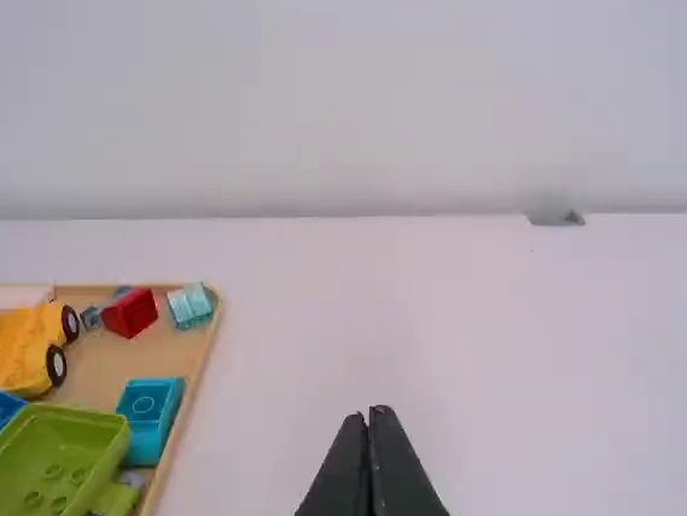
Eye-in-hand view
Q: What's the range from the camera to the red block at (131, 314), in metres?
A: 0.384 metres
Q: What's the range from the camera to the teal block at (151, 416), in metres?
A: 0.299 metres
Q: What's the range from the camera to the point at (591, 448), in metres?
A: 0.292 metres
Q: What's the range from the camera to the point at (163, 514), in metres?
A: 0.267 metres
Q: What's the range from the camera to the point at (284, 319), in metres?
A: 0.407 metres
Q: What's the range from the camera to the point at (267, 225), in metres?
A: 0.550 metres
